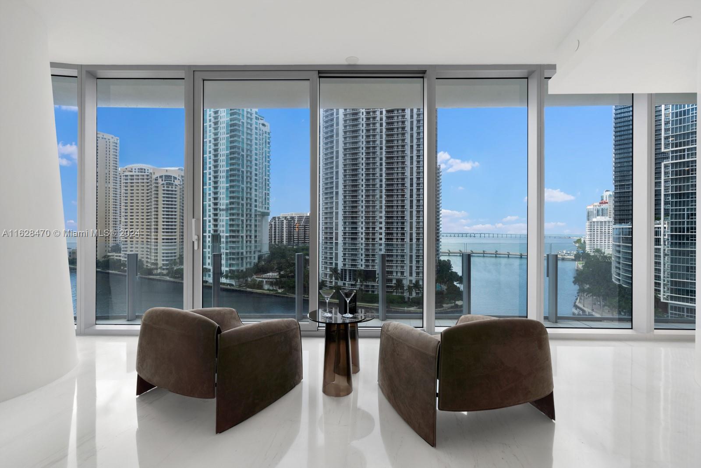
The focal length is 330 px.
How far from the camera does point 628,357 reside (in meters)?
3.21

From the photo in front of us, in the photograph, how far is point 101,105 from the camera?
153 inches

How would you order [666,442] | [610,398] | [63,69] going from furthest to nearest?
[63,69]
[610,398]
[666,442]

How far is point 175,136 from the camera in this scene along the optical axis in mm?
3908

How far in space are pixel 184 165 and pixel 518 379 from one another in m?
3.85

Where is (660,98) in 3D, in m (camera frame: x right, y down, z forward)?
(3.62, -1.59, 3.83)

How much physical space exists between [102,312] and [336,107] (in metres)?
3.70

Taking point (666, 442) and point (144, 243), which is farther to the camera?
point (144, 243)

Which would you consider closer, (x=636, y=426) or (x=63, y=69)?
(x=636, y=426)

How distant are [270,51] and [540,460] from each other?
400 centimetres

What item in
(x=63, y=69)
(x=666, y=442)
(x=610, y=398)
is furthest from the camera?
(x=63, y=69)

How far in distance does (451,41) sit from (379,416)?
3.38 m

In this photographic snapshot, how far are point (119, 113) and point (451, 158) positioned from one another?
13.1 feet

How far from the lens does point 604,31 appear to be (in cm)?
248

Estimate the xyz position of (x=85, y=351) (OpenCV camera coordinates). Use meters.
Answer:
(-2.62, 1.17, 3.25)

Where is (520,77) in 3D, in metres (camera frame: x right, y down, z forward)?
(2.03, -1.86, 3.91)

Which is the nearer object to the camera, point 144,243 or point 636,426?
point 636,426

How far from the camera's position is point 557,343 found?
11.9ft

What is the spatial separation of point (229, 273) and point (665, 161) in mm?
5276

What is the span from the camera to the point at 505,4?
270 centimetres

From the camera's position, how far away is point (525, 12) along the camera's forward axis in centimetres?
279

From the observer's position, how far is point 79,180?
12.2ft

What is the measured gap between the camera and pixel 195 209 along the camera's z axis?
3807mm
